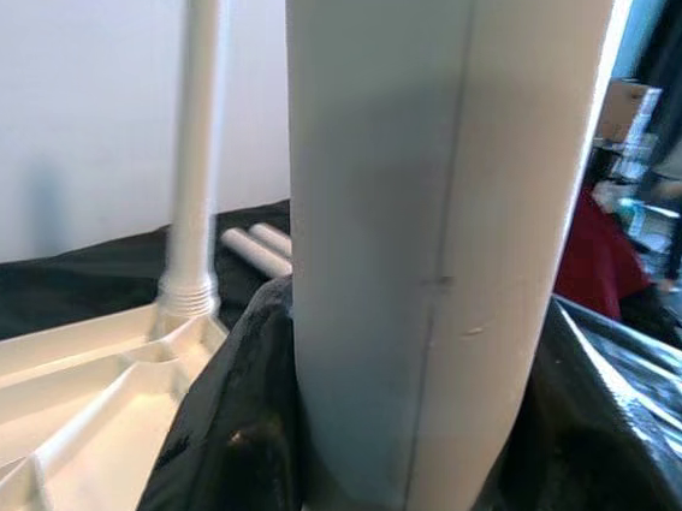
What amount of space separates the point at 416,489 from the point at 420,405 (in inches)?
0.51

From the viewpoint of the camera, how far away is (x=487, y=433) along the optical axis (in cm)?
6.0

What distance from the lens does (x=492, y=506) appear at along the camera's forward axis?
0.065m

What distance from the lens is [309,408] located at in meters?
0.063

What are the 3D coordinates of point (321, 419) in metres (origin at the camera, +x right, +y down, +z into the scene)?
(-0.002, 0.021, 0.062)

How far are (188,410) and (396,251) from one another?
3.2 centimetres

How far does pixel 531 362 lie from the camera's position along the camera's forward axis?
6.0cm

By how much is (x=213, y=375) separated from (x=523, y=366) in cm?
3.9

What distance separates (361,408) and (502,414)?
0.058 ft

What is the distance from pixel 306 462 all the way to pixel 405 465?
0.57 inches

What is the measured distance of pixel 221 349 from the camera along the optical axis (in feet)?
0.215

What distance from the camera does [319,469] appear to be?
0.213 feet

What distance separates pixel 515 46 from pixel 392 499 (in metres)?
0.056

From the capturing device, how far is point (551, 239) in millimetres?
55

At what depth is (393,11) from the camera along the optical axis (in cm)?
5.2

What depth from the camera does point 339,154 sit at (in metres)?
0.056

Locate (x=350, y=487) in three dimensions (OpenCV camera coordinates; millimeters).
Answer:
(1, 30, 63)

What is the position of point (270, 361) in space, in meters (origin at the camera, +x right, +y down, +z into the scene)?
(-0.009, 0.013, 0.062)
